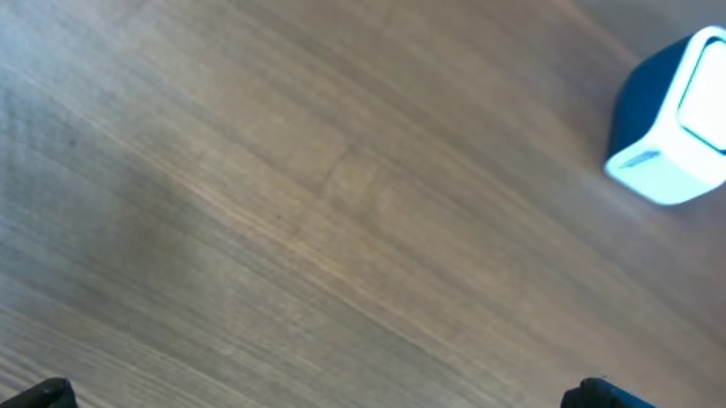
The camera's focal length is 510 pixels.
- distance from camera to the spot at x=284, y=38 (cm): 36.5
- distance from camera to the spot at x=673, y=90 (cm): 42.5
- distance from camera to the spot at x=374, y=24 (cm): 40.4
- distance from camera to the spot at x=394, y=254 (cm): 35.3
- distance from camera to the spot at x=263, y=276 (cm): 30.9
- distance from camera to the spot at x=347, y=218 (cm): 34.5
